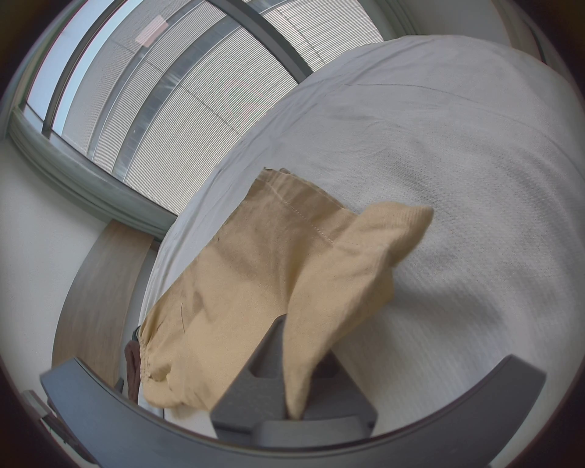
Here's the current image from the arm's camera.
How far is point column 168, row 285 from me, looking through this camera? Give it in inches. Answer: Measured from the camera, point column 168, row 285 is 15.1 inches away.
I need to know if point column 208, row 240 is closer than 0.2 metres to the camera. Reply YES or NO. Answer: NO
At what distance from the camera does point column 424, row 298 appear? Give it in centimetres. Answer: From where the picture was taken, point column 424, row 298 is about 6.1 centimetres away.
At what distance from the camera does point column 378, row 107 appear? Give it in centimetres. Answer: The distance from the camera to point column 378, row 107 is 15.1 centimetres.
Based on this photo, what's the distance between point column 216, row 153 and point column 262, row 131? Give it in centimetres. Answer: From point column 216, row 153 to point column 262, row 131 it is 65.8 centimetres.
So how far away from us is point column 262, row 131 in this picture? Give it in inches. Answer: From where the picture was taken, point column 262, row 131 is about 18.9 inches away.
